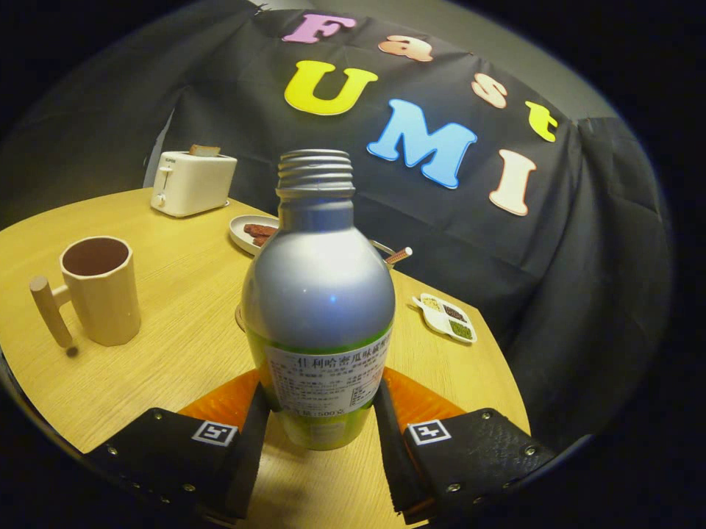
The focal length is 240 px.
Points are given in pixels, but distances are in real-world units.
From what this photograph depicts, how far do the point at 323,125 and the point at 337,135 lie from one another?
7.2cm

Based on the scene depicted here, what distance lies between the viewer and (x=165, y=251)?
34.3 centimetres

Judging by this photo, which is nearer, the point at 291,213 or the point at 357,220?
the point at 291,213

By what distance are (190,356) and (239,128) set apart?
92.6 cm

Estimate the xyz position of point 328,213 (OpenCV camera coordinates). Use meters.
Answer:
(-0.008, -0.020, 0.081)

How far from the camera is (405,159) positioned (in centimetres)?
69.6

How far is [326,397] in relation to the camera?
87mm

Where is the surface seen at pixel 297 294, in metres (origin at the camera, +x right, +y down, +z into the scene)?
(-0.017, 0.011, 0.074)

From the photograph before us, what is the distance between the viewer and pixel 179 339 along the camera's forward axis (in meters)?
0.211

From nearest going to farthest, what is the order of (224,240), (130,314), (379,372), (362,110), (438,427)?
(438,427) → (379,372) → (130,314) → (224,240) → (362,110)

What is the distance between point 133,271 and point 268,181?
717 millimetres

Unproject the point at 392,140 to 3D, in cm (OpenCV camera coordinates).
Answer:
(14.0, -46.2, 68.2)

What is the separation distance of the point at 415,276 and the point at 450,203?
0.985 ft

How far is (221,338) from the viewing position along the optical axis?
24.3 centimetres

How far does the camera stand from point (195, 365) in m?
0.192

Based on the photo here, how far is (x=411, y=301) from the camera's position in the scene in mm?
526

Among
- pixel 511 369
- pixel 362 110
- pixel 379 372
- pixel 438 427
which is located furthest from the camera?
pixel 362 110

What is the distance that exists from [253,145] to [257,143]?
1.9 centimetres

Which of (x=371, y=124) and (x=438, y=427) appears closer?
(x=438, y=427)

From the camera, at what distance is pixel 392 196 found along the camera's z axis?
735 mm

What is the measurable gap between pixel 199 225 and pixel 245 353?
0.416 metres

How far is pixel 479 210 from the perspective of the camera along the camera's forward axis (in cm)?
68.8

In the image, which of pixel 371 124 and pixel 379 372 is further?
pixel 371 124
